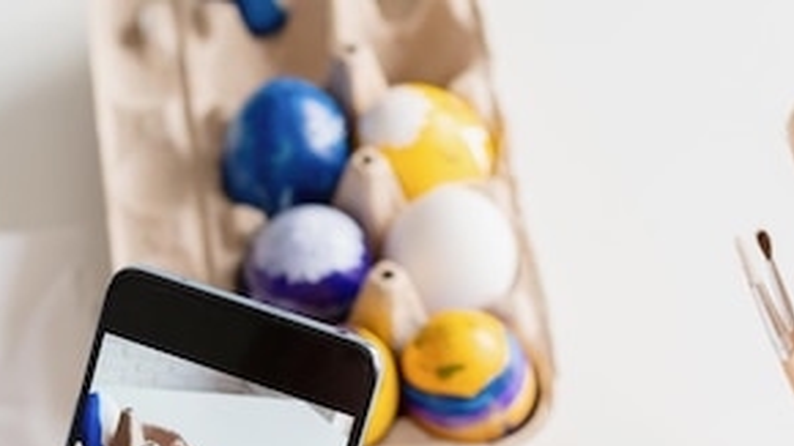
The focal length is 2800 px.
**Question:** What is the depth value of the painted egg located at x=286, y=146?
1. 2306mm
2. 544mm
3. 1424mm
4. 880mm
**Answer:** 4

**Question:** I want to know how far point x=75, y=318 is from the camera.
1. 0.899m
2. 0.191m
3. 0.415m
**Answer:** 1

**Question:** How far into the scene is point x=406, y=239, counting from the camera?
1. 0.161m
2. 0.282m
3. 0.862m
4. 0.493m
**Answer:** 3

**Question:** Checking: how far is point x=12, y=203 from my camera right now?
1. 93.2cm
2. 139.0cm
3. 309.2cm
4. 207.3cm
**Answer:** 1

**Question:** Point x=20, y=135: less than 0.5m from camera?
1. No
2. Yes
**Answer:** 1

